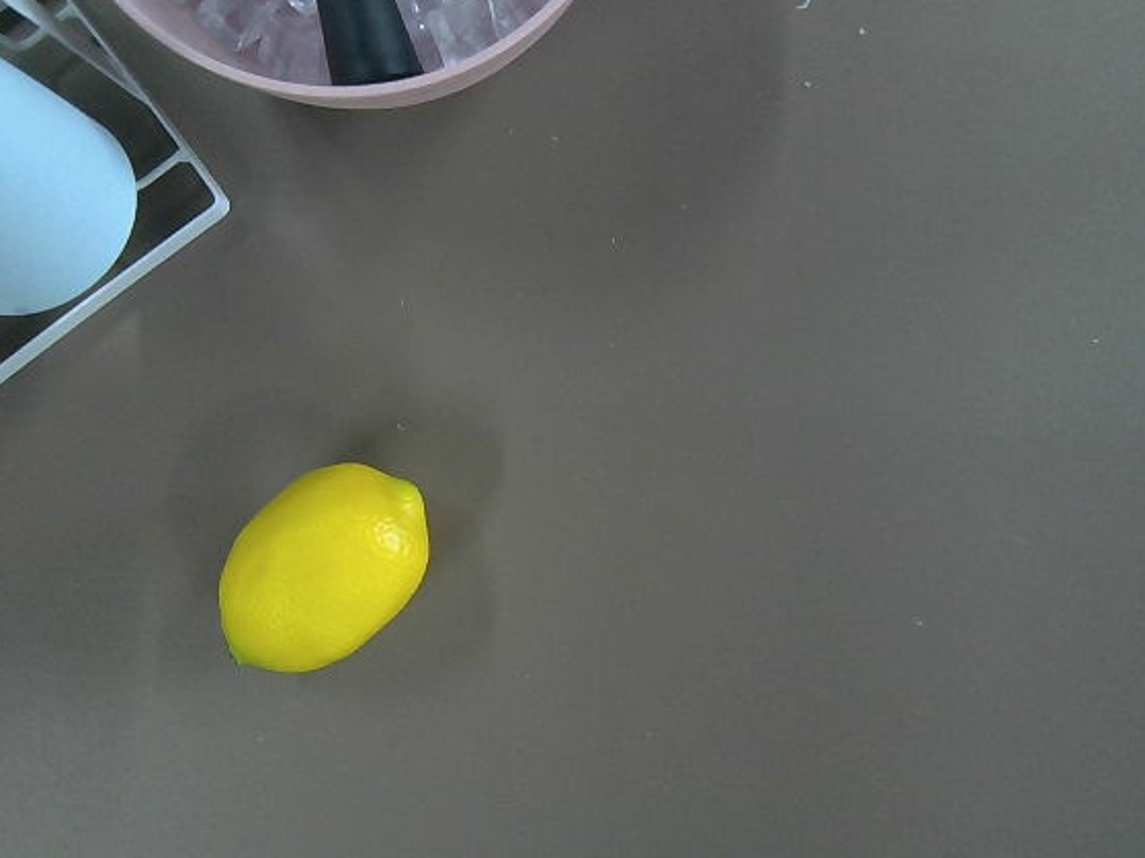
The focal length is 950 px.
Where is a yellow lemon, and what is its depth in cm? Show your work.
Position in the image: (320, 570)
Edge pixels: (231, 648), (413, 486)
Span in pixels = sqrt((413 - 231)^2 + (648 - 486)^2) = 244 px
True span: about 8.8 cm
Distance = focal length * true span / span in pixels = 950 * 8.8 / 244 = 34.3 cm
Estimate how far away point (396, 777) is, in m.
0.39
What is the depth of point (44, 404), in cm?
39.7
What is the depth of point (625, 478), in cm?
39.4
